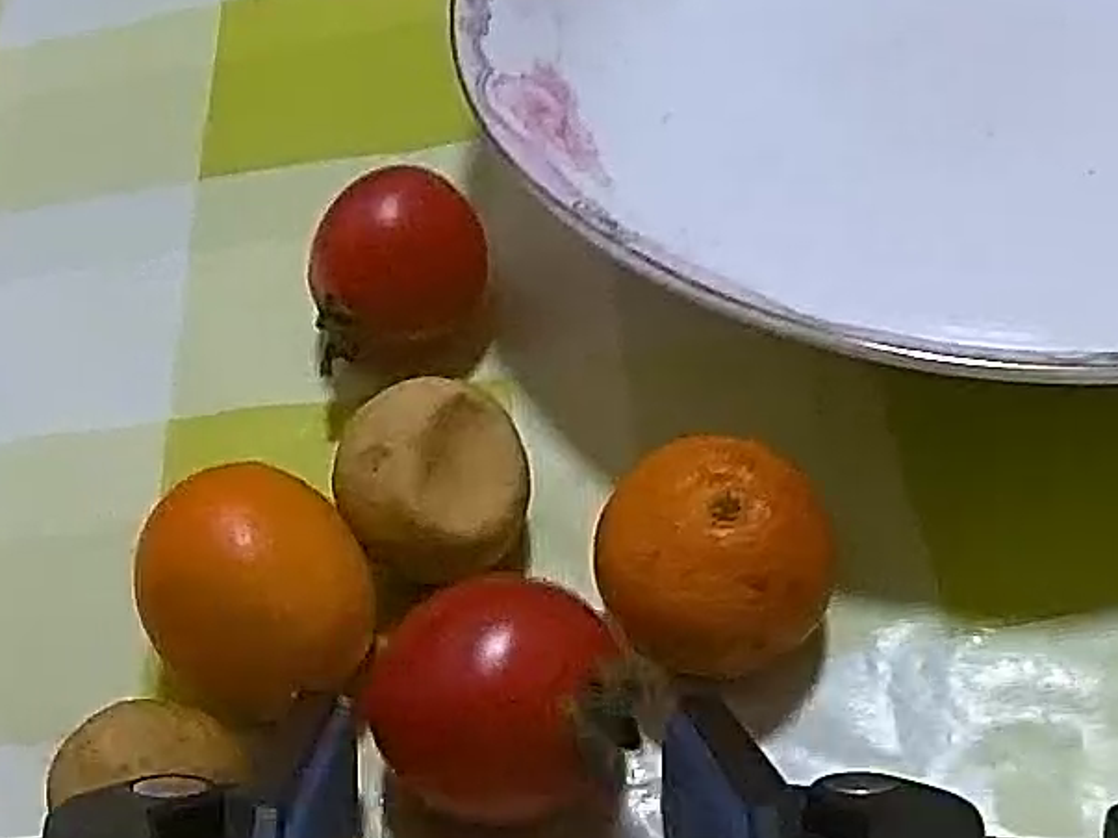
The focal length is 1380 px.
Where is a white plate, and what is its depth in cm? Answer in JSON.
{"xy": [961, 43], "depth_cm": 23.9}
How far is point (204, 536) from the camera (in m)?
0.174
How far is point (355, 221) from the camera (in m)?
0.211
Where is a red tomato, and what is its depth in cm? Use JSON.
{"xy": [497, 696], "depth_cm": 15.6}
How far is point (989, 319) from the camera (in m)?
0.201
